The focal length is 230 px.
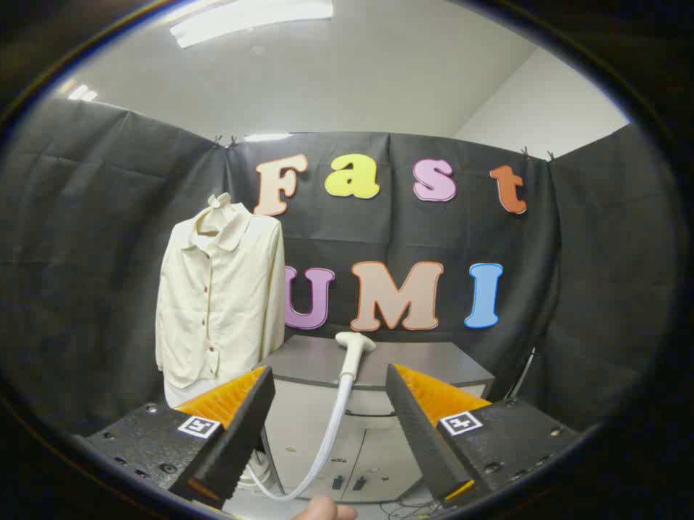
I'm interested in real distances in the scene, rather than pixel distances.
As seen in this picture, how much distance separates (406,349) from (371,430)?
1.031 ft

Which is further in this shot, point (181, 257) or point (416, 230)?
point (416, 230)

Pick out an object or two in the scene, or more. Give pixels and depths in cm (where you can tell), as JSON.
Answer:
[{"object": "grey cabinet", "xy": [432, 364], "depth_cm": 48.3}, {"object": "shirt", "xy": [222, 289], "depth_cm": 52.1}, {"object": "ceiling light", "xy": [251, 18]}]

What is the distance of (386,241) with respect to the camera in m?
0.879

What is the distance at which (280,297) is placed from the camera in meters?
0.587

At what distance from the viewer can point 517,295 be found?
0.776 m

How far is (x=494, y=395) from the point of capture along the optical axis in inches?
29.37

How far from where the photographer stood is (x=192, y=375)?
1.553 ft

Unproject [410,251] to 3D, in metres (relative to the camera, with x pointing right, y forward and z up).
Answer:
(0.240, 0.863, 0.037)

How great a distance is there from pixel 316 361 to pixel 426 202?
2.510ft

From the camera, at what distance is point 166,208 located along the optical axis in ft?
2.448

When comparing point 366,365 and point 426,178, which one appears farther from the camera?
point 426,178

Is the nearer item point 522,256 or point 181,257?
point 181,257

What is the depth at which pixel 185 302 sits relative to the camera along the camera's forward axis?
0.524 metres

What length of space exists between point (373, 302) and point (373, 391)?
499 mm

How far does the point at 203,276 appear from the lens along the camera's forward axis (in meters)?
0.540

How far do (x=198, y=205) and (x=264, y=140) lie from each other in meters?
0.520

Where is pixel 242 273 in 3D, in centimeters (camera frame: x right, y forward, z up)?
(-25.5, 53.0, -3.6)
